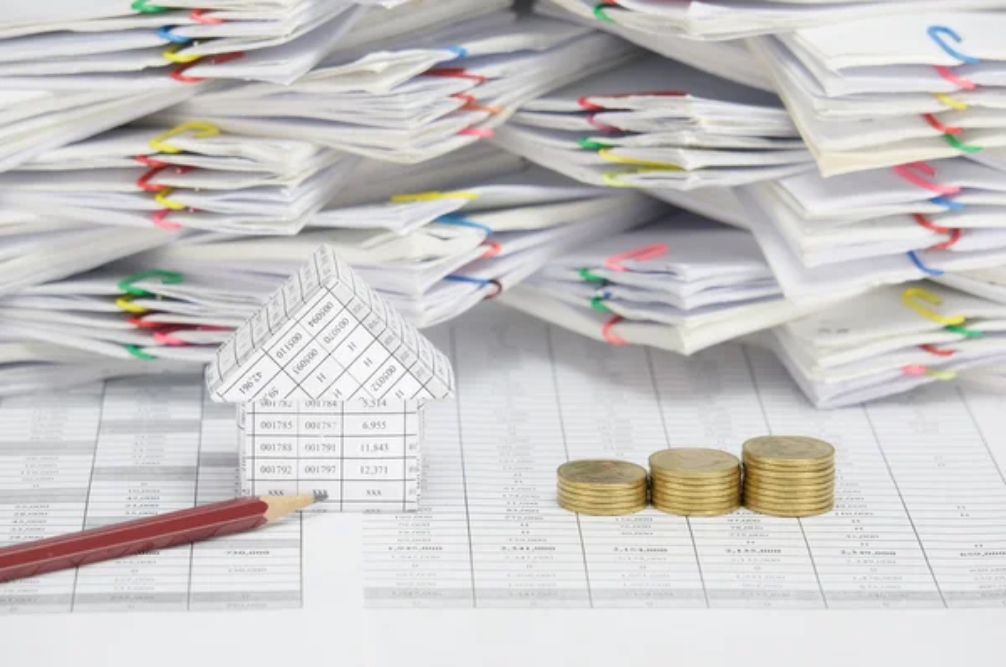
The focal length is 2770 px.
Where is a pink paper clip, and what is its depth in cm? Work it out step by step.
Location: (636, 255)
Edge pixels: (604, 263), (666, 247)
Apparent span = √((666 − 604)² + (263 − 247)²) = 64 px
Physical span ≈ 2.0 cm
Distance = focal length × physical span / apparent span = 2770 × 2.0 / 64 = 86.6 cm
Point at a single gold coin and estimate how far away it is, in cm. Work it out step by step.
Location: (787, 451)
Edge pixels: (743, 449), (834, 451)
Apparent span = √((834 − 743)² + (451 − 449)²) = 91 px
Physical span ≈ 2.6 cm
Distance = focal length × physical span / apparent span = 2770 × 2.6 / 91 = 79.1 cm
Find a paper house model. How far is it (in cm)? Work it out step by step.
Location: (331, 391)
Edge pixels: (294, 277), (368, 508)
Apparent span = √((368 − 294)² + (508 − 277)²) = 243 px
Physical span ≈ 6.8 cm
Distance = focal length × physical span / apparent span = 2770 × 6.8 / 243 = 77.5 cm
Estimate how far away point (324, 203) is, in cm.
84.7
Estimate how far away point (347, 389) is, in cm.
76.6
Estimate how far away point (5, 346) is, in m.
0.85
